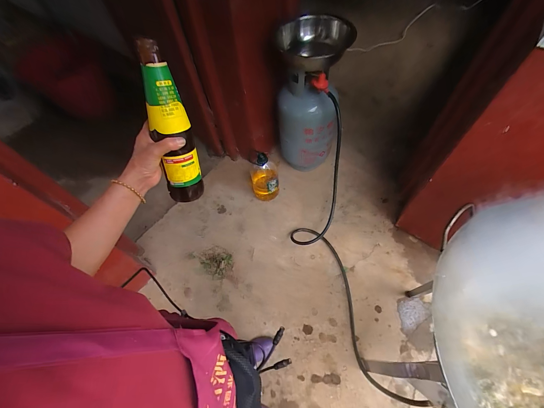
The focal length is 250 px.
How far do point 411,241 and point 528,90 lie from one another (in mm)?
891

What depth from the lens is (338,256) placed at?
137.6 centimetres

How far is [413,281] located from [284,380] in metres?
0.79

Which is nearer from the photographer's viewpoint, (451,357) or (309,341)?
(451,357)

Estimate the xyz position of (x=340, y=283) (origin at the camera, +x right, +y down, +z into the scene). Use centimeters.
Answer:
(35.3, 40.9, 130.6)

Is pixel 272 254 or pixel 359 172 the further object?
pixel 359 172

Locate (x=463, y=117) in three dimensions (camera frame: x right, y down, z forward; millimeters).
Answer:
(738, -333, 976)

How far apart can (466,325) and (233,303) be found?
1002mm

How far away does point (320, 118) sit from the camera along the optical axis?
4.031 feet

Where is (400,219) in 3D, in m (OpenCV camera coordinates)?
(0.692, 0.083, 1.359)

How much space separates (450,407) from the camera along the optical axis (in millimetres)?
710

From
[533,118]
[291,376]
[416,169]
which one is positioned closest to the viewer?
[533,118]

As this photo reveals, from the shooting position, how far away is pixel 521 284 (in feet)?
1.94

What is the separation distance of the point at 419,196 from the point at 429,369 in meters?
0.71

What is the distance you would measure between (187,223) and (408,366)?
1260mm

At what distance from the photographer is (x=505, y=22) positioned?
0.77 metres

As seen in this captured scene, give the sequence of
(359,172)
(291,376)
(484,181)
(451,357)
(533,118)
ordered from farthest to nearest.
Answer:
(359,172) → (291,376) → (484,181) → (533,118) → (451,357)

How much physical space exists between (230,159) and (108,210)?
1406mm

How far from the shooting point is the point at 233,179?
1.68 m

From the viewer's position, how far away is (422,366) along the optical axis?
706 mm

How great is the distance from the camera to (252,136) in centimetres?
160.5

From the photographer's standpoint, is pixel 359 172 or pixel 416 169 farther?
pixel 359 172

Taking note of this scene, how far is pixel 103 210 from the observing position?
0.41m
